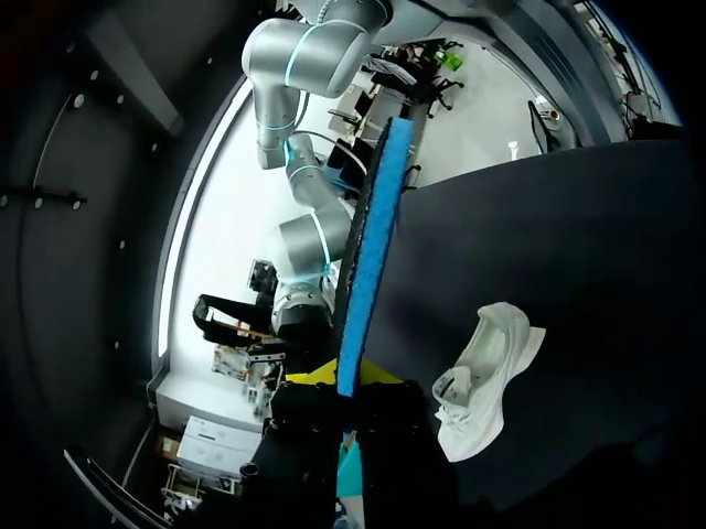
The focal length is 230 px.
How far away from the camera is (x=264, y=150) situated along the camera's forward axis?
1.628ft

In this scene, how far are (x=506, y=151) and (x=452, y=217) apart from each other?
4.286 feet

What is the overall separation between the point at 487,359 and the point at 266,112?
1.957 feet

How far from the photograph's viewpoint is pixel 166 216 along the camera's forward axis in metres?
2.20

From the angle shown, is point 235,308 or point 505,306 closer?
point 505,306

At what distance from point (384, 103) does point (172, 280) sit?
4.23 meters

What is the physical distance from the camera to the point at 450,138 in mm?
1961

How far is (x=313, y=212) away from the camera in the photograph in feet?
1.37

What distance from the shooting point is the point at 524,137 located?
3.496ft

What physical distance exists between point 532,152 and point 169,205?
11.955ft

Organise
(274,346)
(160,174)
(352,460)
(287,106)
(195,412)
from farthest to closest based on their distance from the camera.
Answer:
(195,412), (160,174), (352,460), (287,106), (274,346)

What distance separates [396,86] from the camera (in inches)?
78.36

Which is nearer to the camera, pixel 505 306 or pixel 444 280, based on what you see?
pixel 505 306

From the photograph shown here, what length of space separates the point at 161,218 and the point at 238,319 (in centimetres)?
170.1

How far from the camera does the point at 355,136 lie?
2.63 m

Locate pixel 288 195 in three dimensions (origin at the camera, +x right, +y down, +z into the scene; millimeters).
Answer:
(-840, -1006, 2950)

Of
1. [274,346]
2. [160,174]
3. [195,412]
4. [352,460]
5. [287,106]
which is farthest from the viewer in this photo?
[195,412]

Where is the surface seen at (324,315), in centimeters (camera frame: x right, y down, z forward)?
(-3.6, 6.3, 31.8)

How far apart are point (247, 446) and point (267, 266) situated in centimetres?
248.4

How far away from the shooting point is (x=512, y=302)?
0.33 m

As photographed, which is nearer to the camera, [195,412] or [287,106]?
[287,106]

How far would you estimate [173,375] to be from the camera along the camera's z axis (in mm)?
2716

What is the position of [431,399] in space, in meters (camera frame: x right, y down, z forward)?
(0.175, 0.279, 0.426)
